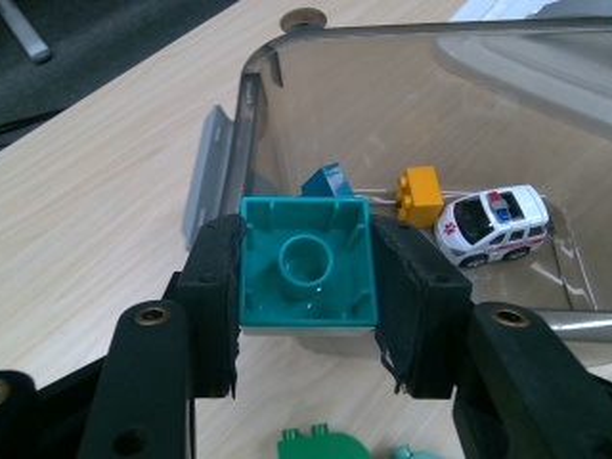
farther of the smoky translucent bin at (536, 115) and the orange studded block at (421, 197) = smoky translucent bin
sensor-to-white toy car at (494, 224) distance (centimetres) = 26.5
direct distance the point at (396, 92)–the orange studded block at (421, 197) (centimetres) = 7.0
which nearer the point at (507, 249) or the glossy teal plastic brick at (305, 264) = glossy teal plastic brick at (305, 264)
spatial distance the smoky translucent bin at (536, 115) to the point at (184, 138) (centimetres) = 30.2
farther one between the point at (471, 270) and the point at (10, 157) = point at (10, 157)
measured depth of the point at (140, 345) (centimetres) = 6.2
